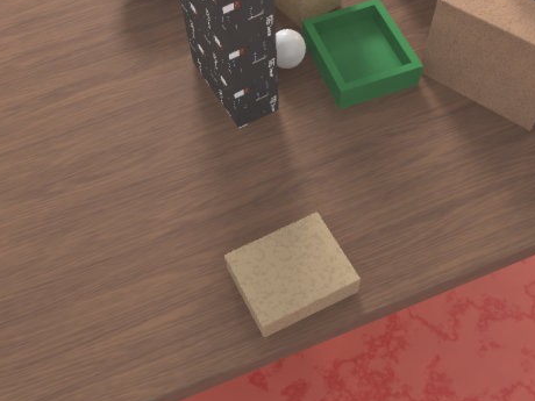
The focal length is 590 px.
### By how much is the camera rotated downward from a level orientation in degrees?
about 58°

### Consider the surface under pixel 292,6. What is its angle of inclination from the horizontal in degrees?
about 90°

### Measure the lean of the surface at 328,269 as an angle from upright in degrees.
about 90°

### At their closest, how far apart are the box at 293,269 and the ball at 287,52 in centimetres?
about 20.0 centimetres

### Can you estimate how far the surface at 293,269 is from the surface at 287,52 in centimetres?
about 26.2 centimetres

